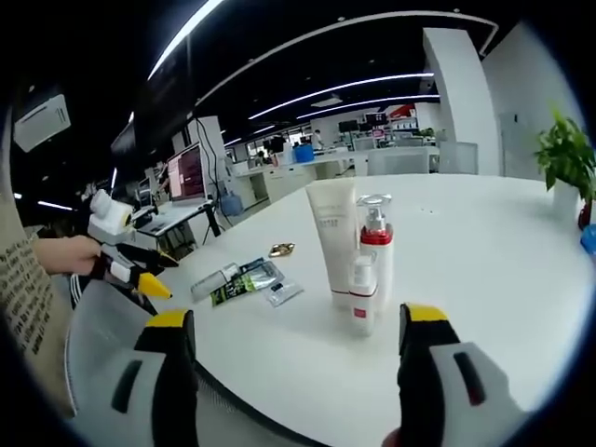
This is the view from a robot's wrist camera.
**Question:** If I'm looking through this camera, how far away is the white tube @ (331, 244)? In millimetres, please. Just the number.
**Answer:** 241

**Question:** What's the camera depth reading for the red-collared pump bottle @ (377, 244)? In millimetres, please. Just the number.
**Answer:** 205

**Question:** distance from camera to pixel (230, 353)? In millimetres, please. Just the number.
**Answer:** 228

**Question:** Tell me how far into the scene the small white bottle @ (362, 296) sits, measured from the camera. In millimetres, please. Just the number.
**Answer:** 188

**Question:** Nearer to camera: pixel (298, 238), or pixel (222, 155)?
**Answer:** pixel (298, 238)

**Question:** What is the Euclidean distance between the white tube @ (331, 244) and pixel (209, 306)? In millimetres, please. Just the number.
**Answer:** 275

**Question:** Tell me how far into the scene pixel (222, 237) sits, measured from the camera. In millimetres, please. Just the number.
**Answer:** 684

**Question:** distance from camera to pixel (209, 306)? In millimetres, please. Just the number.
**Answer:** 337

